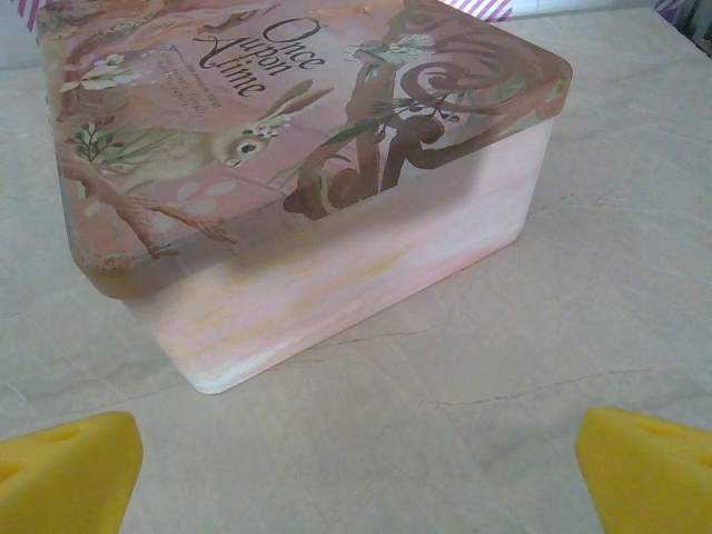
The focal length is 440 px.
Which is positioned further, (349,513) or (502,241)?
(502,241)

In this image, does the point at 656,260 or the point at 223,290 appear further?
the point at 656,260

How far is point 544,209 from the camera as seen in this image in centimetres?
23.1

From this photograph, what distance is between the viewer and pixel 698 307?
0.184m

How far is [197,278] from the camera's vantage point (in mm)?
132

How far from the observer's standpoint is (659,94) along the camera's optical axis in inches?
11.41

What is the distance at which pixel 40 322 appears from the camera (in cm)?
21.3

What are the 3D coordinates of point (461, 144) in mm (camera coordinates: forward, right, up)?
(149, 38, 43)

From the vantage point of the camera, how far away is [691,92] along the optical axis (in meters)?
0.287

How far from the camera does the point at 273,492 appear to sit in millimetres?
153

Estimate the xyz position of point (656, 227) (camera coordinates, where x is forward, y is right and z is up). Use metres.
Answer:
(0.215, 0.152, 0.020)

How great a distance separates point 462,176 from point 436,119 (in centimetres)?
2.6

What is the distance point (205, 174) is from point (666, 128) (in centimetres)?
27.7

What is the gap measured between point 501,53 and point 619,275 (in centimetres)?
11.2

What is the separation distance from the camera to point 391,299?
197 mm

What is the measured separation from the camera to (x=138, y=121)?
161 millimetres

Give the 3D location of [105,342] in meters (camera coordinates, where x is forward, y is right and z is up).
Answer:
(0.202, -0.114, -0.034)

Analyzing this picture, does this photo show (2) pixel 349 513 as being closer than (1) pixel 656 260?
Yes

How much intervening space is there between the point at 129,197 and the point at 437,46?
13.1cm

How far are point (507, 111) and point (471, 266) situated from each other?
8.1 centimetres

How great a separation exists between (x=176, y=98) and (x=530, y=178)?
0.148 metres
